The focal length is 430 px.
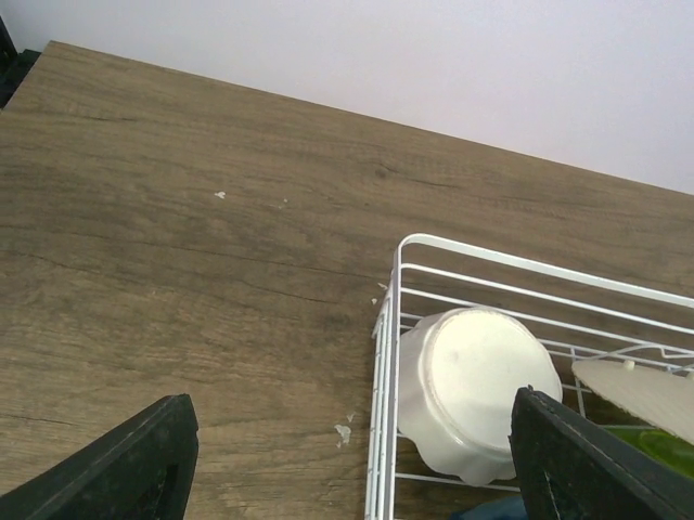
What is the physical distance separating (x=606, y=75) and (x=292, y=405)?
0.483 meters

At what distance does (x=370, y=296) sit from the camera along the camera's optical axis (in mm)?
402

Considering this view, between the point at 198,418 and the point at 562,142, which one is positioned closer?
the point at 198,418

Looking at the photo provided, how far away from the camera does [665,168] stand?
0.586 m

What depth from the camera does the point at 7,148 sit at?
380 millimetres

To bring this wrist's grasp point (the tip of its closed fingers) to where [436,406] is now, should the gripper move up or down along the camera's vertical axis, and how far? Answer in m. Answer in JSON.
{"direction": "down", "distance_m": 0.066}

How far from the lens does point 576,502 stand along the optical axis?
2.83 inches

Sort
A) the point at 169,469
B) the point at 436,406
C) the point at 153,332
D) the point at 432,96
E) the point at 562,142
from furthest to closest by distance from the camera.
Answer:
1. the point at 562,142
2. the point at 432,96
3. the point at 153,332
4. the point at 436,406
5. the point at 169,469

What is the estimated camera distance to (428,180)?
49.9cm

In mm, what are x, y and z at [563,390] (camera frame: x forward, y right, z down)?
(405, 204, 122)

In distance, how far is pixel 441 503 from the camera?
327 mm

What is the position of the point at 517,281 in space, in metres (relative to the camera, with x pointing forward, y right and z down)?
(0.458, 0.180, 0.019)

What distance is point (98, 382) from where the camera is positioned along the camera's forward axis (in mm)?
307

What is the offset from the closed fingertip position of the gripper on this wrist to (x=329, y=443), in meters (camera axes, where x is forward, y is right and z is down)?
(0.233, -0.018, 0.105)

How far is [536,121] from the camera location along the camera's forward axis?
52.9 cm

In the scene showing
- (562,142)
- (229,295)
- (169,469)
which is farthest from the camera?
(562,142)

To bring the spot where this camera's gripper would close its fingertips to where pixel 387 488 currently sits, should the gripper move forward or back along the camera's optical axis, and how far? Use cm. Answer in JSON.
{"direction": "forward", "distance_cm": 12.0}

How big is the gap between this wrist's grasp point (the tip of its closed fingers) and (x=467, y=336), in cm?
25.3

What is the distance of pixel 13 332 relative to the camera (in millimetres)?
309

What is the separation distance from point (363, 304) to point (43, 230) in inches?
11.04

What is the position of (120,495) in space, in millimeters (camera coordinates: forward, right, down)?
(66, -36, 37)

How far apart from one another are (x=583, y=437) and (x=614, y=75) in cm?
53.3

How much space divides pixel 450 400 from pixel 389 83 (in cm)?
36.0

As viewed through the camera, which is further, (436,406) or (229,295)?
(229,295)

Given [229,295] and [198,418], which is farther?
[229,295]

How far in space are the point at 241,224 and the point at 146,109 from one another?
0.561ft

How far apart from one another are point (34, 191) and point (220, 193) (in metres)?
0.157
